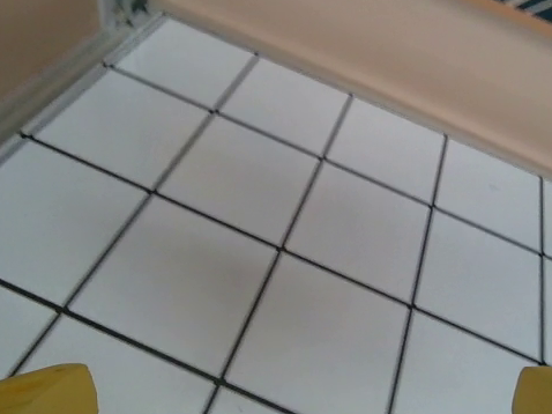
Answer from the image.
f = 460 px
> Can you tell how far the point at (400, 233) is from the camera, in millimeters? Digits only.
353
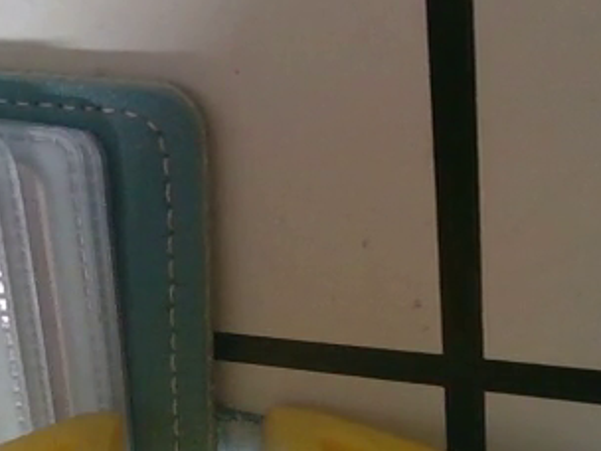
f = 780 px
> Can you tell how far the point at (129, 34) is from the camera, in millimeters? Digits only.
78
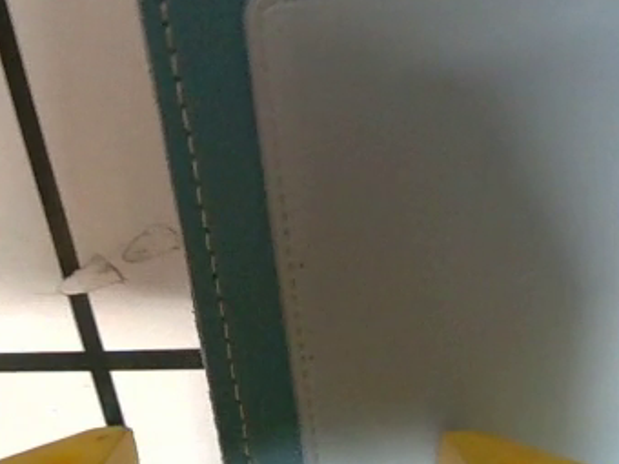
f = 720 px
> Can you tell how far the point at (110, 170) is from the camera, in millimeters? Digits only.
109
